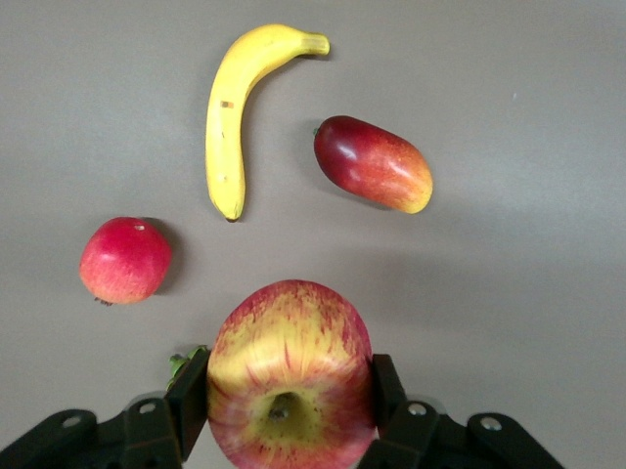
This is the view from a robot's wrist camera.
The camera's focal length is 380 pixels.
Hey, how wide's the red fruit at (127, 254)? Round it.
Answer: 7 cm.
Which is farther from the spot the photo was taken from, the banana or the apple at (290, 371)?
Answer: The banana.
